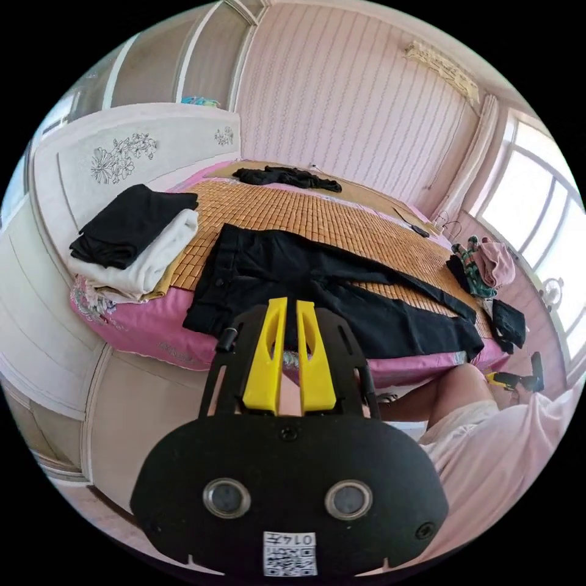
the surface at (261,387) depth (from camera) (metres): 0.065
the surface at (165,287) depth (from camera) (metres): 0.342
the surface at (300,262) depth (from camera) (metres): 0.458
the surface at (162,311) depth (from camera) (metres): 0.324
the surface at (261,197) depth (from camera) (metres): 0.794
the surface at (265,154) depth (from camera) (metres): 1.535
